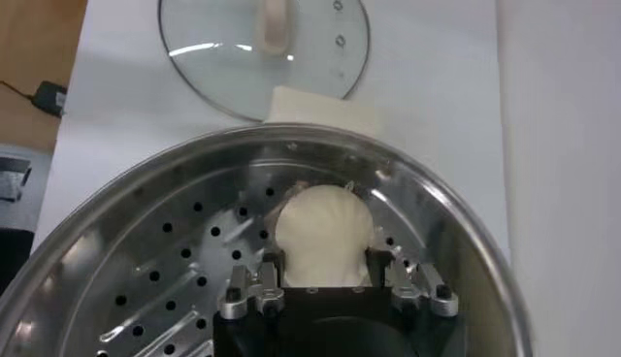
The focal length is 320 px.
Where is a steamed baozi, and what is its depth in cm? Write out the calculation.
Pixel: (323, 232)
Edge pixels: (275, 235), (375, 235)
Apparent span = 375 - 275 = 100 px
Physical span ≈ 7.6 cm
Depth = focal length * physical span / apparent span = 320 * 7.6 / 100 = 24.3 cm
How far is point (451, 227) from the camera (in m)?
0.22
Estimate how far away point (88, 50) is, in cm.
38.4
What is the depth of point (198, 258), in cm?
23.0
